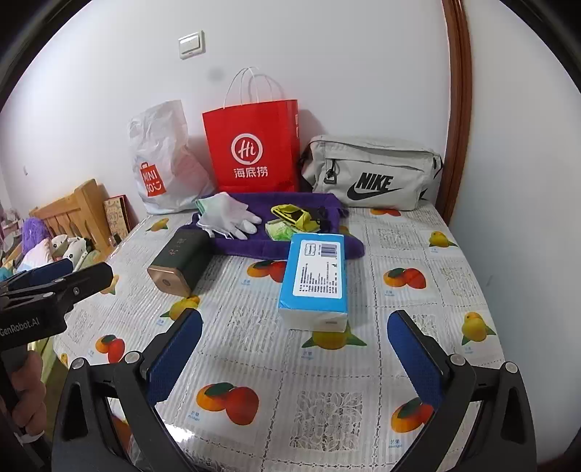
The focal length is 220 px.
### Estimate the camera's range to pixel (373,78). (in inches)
18.5 in.

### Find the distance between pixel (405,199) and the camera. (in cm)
52.5 cm.

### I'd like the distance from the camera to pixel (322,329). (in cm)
29.6 cm.

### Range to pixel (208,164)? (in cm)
65.8 cm.

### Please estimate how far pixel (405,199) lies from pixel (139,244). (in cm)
71.4 cm.

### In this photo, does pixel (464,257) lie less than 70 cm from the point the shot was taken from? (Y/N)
Y.

